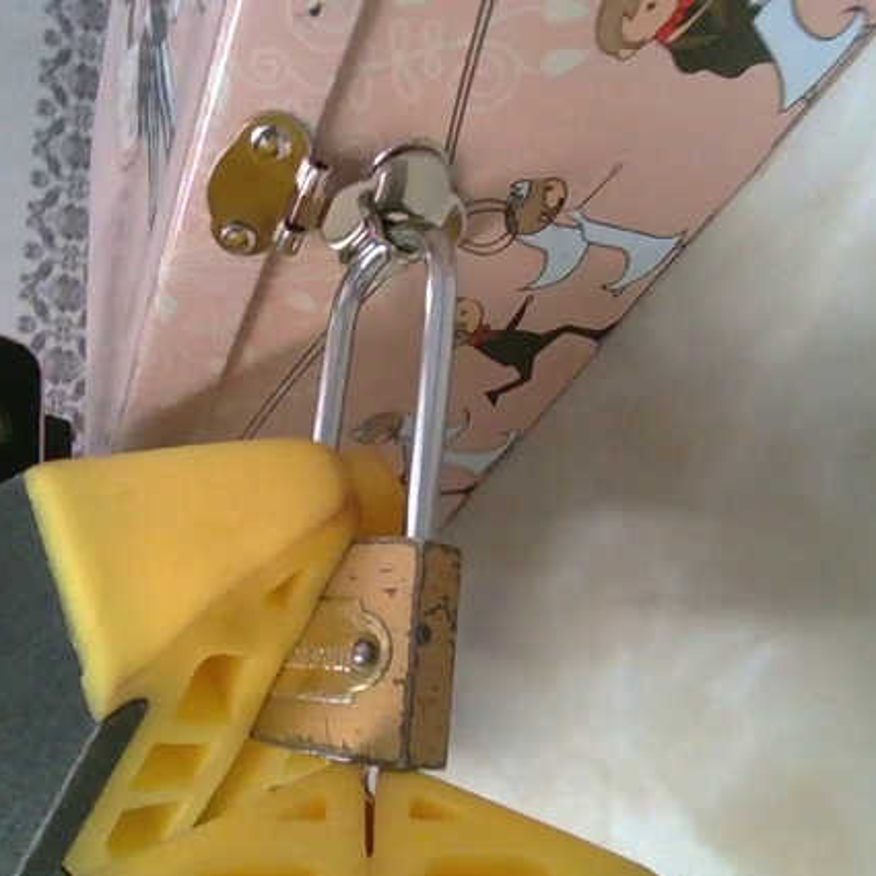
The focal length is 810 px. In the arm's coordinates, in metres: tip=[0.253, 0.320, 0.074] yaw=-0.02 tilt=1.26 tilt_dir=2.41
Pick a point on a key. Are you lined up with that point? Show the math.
Key: pixel (369, 780)
Where the gripper would land, going straight down: (765, 780)
Error right in the picture ≈ 0.008 m (measured parallel to the ground, though from here the point appears left of the landing spot)
Error up in the picture ≈ 0.004 m
Picture right, in the arm's axes = (cos(yaw), sin(yaw)) = (cos(-0.02), sin(-0.02)) = (1.000, -0.020)
Picture up, in the arm's axes = (-sin(yaw), cos(yaw)) = (0.020, 1.000)
Move = error right × picture right + error up × picture up = 0.008 × (1.000, -0.020) + 0.004 × (0.020, 1.000) = (0.008, 0.004) m
Goal = tip + move = (0.253, 0.320) + (0.008, 0.004) = (0.261, 0.324) m
Distance to move = √(0.008² + 0.004²) = 0.009 m
Lined up (within 0.02 m)? 0.009 < 0.02, so yes
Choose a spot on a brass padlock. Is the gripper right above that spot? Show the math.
Brass padlock: pixel (369, 650)
Where the gripper would land, going straight down: (765, 780)
Error right in the picture ≈ 0.005 m (measured parallel to the ground, though from here the point appears left of the landing spot)
Error up in the picture ≈ 0.018 m
Picture right, in the arm's axes = (cos(yaw), sin(yaw)) = (cos(-0.02), sin(-0.02)) = (1.000, -0.020)
Picture up, in the arm's axes = (-sin(yaw), cos(yaw)) = (0.020, 1.000)
Move = error right × picture right + error up × picture up = 0.005 × (1.000, -0.020) + 0.018 × (0.020, 1.000) = (0.005, 0.018) m
Goal = tip + move = (0.253, 0.320) + (0.005, 0.018) = (0.258, 0.338) m
Distance to move = √(0.005² + 0.018²) = 0.019 m
Lined up (within 0.02 m)? 0.019 < 0.02, so yes
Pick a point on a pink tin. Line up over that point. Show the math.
Pink tin: pixel (318, 124)
Where the gripper would land, going straight down: (765, 780)
Error right in the picture ≈ 0.003 m
Error up in the picture ≈ 0.086 m
Picture right, in the arm's axes = (cos(yaw), sin(yaw)) = (cos(-0.02), sin(-0.02)) = (1.000, -0.020)
Picture up, in the arm's axes = (-sin(yaw), cos(yaw)) = (0.020, 1.000)
Move = error right × picture right + error up × picture up = 0.003 × (1.000, -0.020) + 0.086 × (0.020, 1.000) = (0.005, 0.086) m
Goal = tip + move = (0.253, 0.320) + (0.005, 0.086) = (0.258, 0.406) m
Distance to move = √(0.005² + 0.086²) = 0.086 m
Already lined up (within 0.02 m)? 0.086 ≥ 0.02, so no
